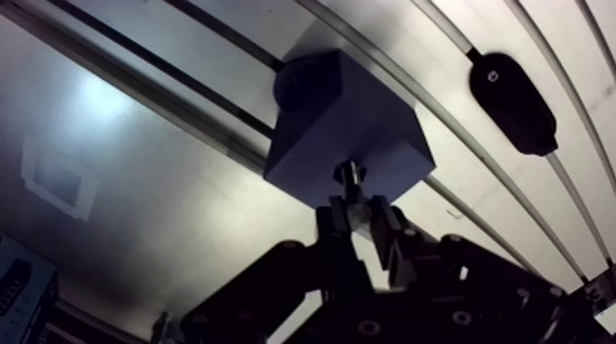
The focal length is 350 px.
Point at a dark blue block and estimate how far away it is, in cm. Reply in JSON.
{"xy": [347, 121], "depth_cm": 18.2}
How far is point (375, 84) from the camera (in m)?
0.219
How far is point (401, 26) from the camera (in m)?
0.211
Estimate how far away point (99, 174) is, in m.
0.300
